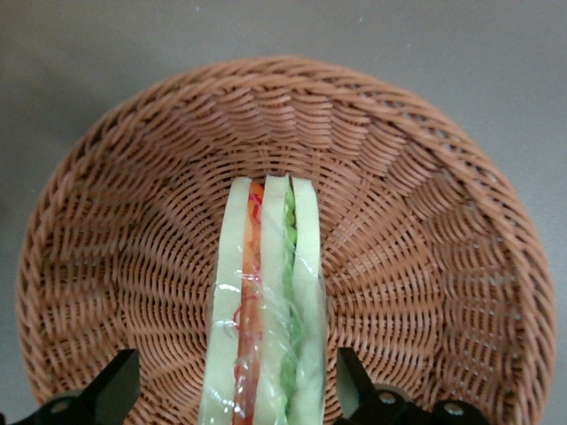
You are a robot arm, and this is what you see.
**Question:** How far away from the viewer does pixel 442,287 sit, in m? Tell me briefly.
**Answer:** The camera sees pixel 442,287 at a depth of 0.212 m.

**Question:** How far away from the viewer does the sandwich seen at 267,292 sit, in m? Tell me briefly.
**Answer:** The camera sees the sandwich seen at 267,292 at a depth of 0.151 m.

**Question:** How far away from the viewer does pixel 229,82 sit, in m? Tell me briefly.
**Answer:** The camera sees pixel 229,82 at a depth of 0.166 m.

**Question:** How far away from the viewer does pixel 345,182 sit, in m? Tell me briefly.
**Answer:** The camera sees pixel 345,182 at a depth of 0.208 m.

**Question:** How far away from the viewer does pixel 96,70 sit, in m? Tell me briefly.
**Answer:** The camera sees pixel 96,70 at a depth of 0.232 m.

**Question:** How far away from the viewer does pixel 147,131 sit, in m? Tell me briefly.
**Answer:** The camera sees pixel 147,131 at a depth of 0.184 m.

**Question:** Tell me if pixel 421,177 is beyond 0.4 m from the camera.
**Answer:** No.

